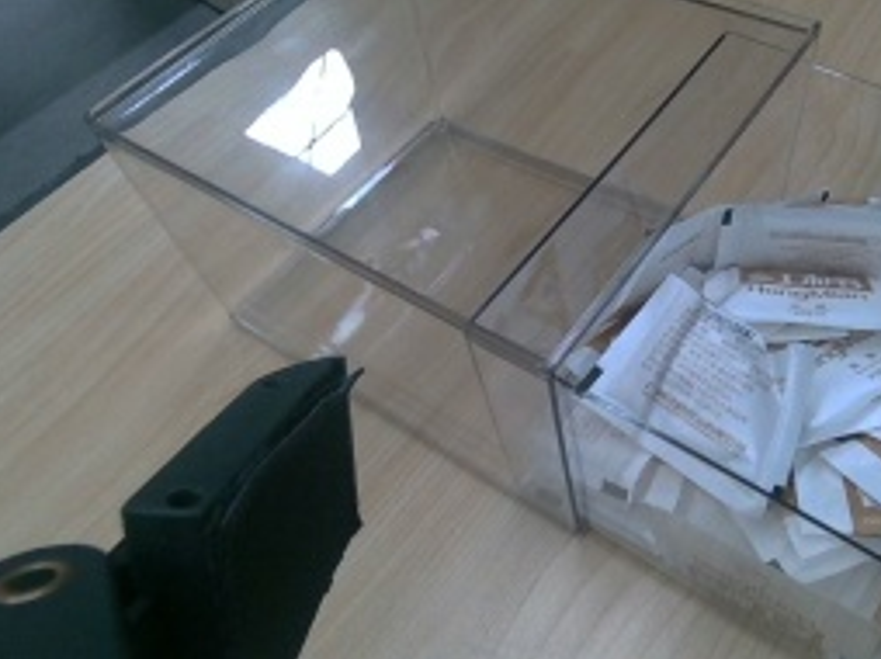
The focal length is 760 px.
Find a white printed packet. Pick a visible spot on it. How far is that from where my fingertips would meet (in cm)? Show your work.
Where the fingertips would meet: at (609, 407), depth ≈ 11.4 cm
White printed packet: at (688, 379), depth ≈ 22.3 cm
Ahead = object depth − fingertip depth = 22.3 − 11.4 = 10.9 cm
Right of the fingertips ≈ 3.3 cm
Down from the fingertips ≈ -0.1 cm
Distance = √(ahead² + right² + down²) = √(10.9² + 3.3² + (-0.1)²) = 11.4 cm
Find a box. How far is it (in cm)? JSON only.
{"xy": [438, 140], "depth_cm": 39.0}
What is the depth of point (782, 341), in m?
0.234
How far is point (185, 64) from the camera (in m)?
0.262
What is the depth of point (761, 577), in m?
0.208
